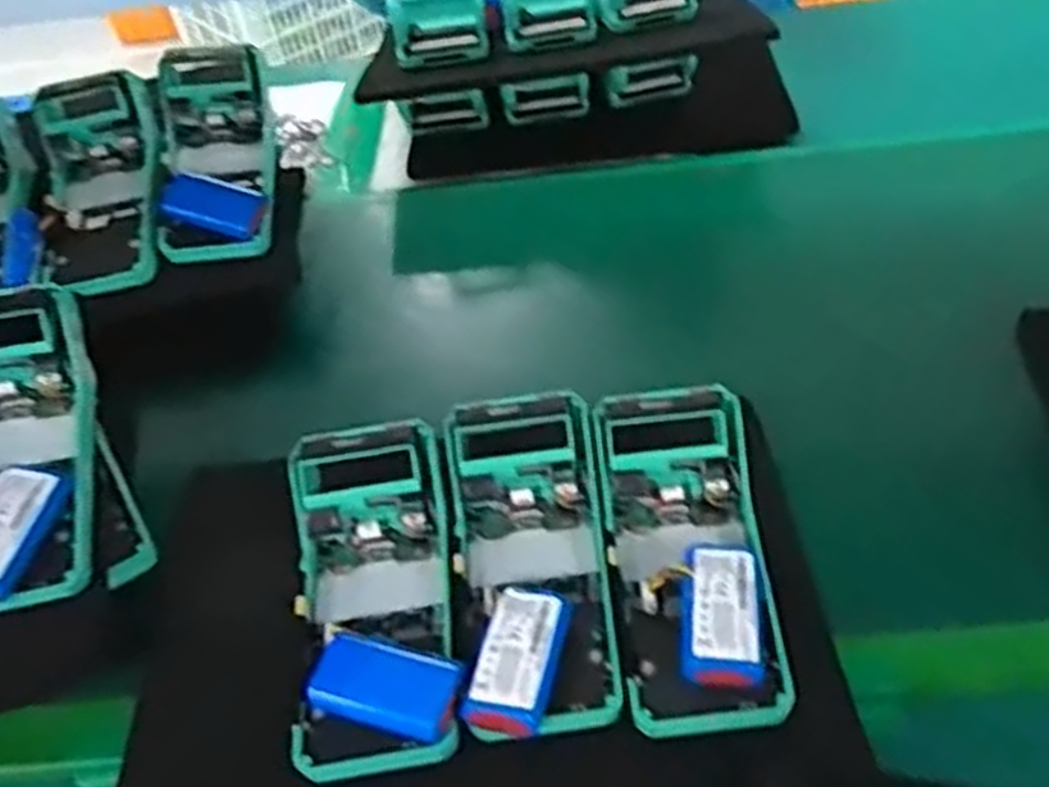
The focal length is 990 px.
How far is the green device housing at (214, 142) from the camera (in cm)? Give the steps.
Opposite edges: (211, 48), (222, 261)
Real size ≈ 15.6 cm
Apparent size = √((222 - 211)² + (261 - 48)²) = 213 px
Distance = focal length · real size / apparent size = 990 · 15.6 / 213 = 72.5 cm
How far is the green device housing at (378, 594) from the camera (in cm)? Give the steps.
Opposite edges: (359, 428), (378, 774)
Real size ≈ 17.4 cm
Apparent size = √((378 - 359)² + (774 - 428)²) = 347 px
Distance = focal length · real size / apparent size = 990 · 17.4 / 347 = 49.6 cm
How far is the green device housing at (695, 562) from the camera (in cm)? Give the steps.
Opposite edges: (671, 390), (715, 734)
Real size ≈ 16.9 cm
Apparent size = √((715 - 671)² + (734 - 390)²) = 347 px
Distance = focal length · real size / apparent size = 990 · 16.9 / 347 = 48.2 cm
